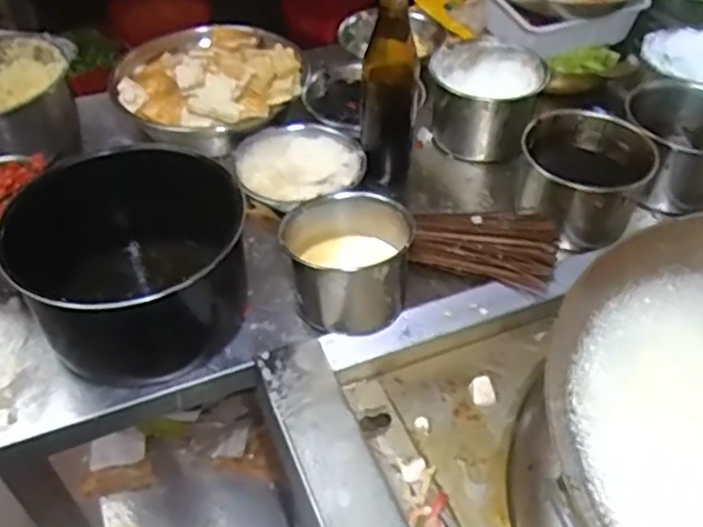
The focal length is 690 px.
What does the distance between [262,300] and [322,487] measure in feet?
0.813

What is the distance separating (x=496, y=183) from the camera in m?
0.905

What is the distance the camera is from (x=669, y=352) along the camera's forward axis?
0.611m

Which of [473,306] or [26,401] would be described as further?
[473,306]

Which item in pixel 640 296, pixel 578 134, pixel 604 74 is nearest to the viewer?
pixel 640 296

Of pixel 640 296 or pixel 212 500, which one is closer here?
pixel 640 296

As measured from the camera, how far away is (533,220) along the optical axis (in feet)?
2.556

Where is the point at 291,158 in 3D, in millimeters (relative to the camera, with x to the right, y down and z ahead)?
(-77, -135, 892)

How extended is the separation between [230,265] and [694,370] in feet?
1.481

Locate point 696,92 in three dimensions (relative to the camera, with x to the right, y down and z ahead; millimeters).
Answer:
(416, -206, 836)

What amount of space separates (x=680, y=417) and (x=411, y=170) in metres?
0.479

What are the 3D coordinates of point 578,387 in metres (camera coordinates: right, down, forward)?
(0.187, 0.102, 0.570)

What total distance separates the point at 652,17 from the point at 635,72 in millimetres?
97

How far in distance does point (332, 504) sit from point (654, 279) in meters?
0.365

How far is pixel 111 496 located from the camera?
1.242m

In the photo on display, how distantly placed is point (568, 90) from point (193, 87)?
0.539 metres

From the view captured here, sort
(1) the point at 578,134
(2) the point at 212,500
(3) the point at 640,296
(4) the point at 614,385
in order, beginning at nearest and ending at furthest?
(4) the point at 614,385 < (3) the point at 640,296 < (1) the point at 578,134 < (2) the point at 212,500

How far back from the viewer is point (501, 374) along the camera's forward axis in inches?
29.50

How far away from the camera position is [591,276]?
61.6cm

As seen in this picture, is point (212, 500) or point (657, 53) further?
point (212, 500)

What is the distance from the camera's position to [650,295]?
0.643m

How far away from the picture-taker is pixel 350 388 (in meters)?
0.722

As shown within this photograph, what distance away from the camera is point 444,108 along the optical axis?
91.0 centimetres
